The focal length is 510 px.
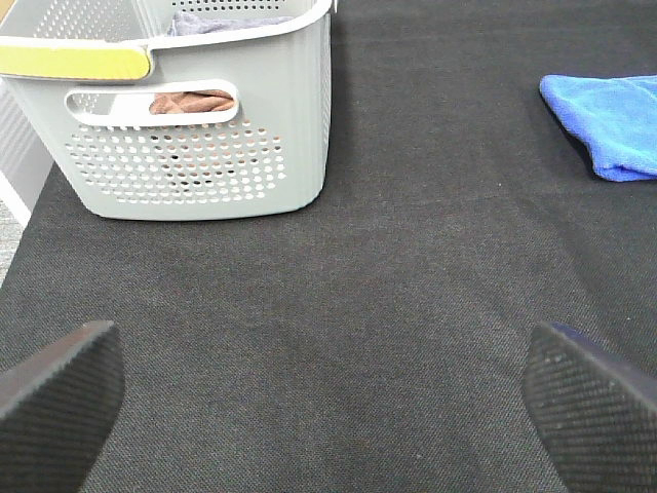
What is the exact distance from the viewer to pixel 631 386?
89mm

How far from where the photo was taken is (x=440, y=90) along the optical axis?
571 mm

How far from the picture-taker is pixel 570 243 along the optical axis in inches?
16.84

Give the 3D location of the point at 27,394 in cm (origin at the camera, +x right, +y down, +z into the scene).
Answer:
(-4.8, 2.7, 8.2)

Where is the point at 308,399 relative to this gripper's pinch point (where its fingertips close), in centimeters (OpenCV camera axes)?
(-1.3, 9.1, 23.5)

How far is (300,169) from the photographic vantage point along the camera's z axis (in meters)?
0.420

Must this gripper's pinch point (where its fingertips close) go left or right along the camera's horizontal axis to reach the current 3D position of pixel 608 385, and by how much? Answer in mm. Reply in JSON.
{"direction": "right", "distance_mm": 51}

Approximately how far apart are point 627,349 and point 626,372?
320 mm

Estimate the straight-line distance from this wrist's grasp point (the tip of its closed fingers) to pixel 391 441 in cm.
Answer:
24.6

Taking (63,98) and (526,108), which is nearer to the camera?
(63,98)

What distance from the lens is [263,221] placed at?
1.510 feet

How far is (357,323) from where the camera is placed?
1.281 ft

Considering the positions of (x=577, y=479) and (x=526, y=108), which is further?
(x=526, y=108)

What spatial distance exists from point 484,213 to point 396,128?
137 mm

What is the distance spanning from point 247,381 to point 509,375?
186 mm

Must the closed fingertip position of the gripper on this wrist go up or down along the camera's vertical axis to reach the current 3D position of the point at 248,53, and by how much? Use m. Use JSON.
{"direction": "up", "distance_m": 0.139}

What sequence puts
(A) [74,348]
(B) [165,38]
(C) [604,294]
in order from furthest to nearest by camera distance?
(C) [604,294] → (B) [165,38] → (A) [74,348]

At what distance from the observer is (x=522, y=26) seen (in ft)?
2.130

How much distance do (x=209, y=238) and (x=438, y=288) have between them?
203 mm

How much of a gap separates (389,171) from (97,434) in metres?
0.412

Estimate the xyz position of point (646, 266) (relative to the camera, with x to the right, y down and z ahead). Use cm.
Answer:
(25.5, 3.4, 40.9)

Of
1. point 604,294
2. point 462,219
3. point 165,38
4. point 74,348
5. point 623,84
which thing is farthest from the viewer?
point 623,84

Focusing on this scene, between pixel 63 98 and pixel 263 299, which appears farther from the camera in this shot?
pixel 263 299

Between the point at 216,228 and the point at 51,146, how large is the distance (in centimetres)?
14.4

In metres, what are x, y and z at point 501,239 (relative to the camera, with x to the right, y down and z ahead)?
(0.149, 0.013, 0.434)

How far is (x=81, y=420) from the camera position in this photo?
0.100 m

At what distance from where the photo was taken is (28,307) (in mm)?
420
